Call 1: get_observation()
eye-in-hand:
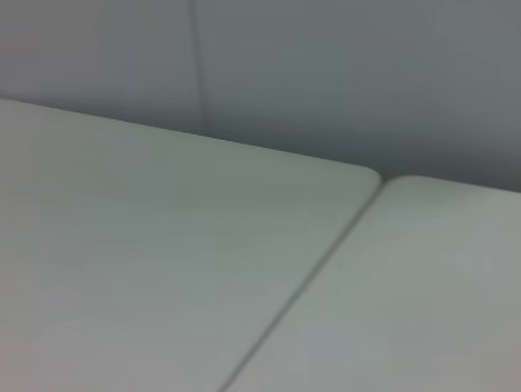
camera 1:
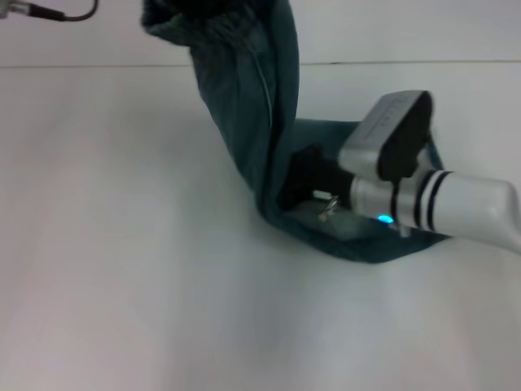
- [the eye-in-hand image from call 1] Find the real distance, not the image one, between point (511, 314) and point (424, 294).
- 0.069 metres
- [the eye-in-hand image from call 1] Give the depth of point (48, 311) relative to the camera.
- 0.718 metres
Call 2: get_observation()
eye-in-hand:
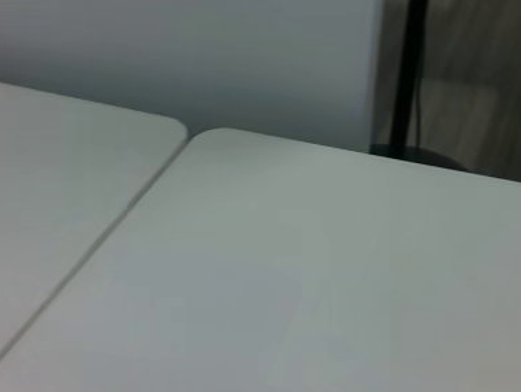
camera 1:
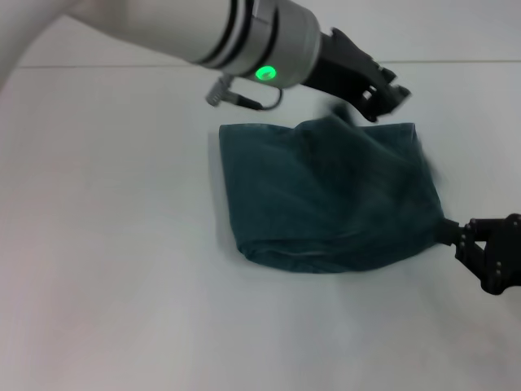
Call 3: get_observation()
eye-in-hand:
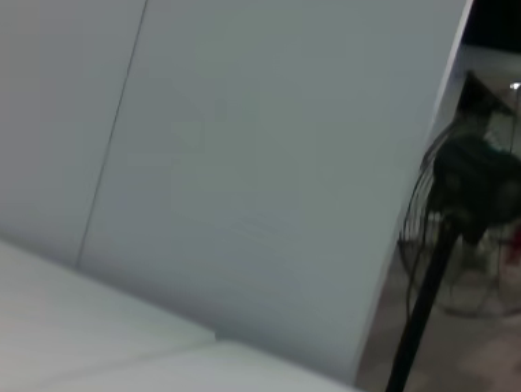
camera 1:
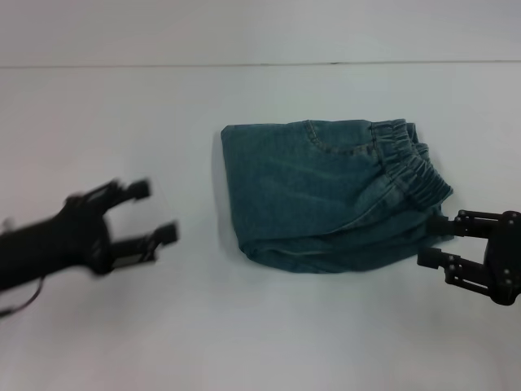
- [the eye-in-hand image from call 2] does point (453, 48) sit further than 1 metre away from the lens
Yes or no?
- Yes
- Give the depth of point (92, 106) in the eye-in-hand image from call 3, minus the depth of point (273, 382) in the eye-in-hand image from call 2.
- 0.555 metres
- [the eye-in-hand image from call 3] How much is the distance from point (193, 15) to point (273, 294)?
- 0.345 metres
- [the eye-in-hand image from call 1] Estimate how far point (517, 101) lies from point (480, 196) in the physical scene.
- 0.095 metres
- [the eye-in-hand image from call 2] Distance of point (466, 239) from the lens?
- 0.594 metres
